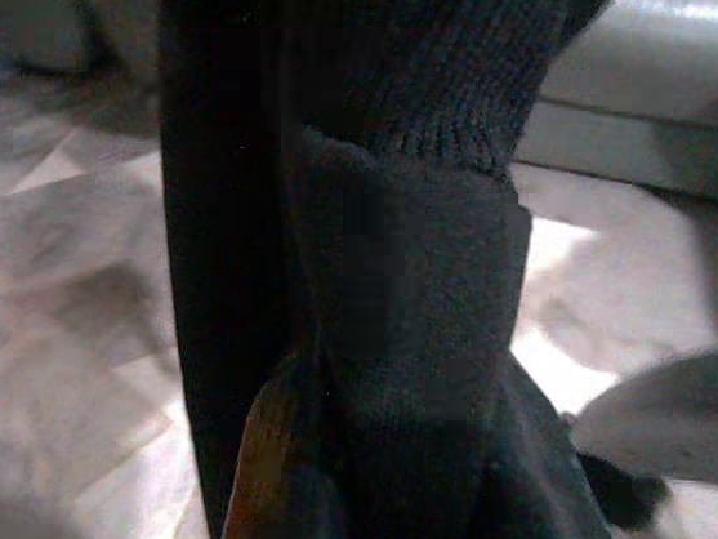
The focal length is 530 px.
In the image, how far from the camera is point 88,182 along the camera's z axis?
997 millimetres

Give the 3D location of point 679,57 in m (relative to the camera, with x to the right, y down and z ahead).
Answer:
(0.497, -0.329, 0.804)

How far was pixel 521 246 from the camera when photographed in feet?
0.187

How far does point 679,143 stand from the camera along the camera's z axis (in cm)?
93.1

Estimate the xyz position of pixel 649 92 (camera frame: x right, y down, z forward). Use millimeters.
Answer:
(473, -290, 848)

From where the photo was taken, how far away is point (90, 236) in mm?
929

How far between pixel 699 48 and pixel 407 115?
0.959 meters

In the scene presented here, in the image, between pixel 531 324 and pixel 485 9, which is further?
pixel 531 324

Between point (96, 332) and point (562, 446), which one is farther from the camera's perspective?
point (96, 332)

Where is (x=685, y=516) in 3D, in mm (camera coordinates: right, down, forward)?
(459, 348, 751)

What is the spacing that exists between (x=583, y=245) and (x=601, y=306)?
0.427 ft

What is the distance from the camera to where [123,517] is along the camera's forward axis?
709 millimetres

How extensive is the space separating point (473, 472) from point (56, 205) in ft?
3.569

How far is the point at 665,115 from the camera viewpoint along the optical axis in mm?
881

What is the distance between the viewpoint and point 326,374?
63 mm

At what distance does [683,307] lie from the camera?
93.4cm

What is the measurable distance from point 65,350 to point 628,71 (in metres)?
1.003

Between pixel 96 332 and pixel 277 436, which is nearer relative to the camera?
pixel 277 436

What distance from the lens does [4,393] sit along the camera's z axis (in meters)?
0.787

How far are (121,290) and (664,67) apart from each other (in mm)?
955

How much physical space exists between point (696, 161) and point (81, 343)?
1122 mm
